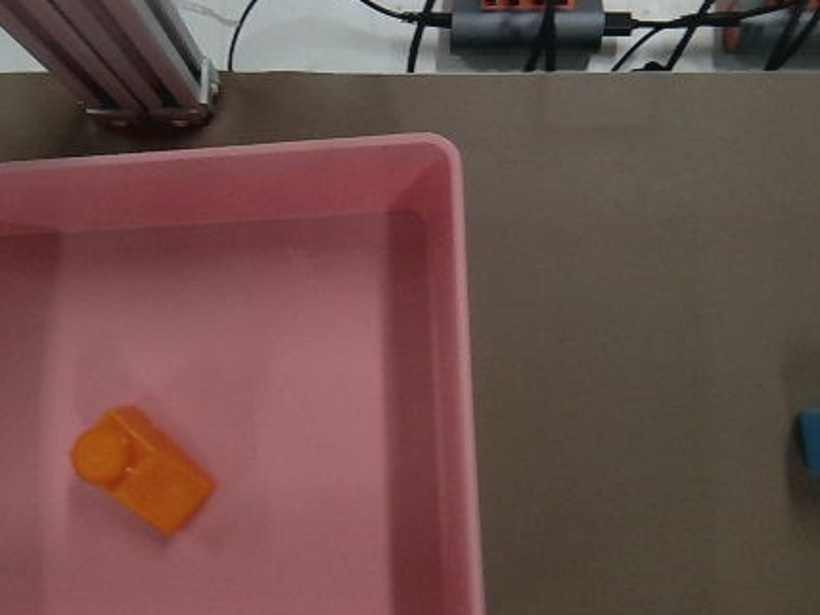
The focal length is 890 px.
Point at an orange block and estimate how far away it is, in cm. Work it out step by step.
Location: (129, 456)
Endpoints: (115, 498), (169, 439)
Span in the image = sqrt((169 - 115)^2 + (498 - 439)^2) = 80 px
True span: about 3.9 cm
Distance from the camera = focal length * true span / span in the image = 890 * 3.9 / 80 = 43.4 cm
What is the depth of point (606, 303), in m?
0.454
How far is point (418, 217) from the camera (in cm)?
46.7
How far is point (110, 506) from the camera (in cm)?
46.4
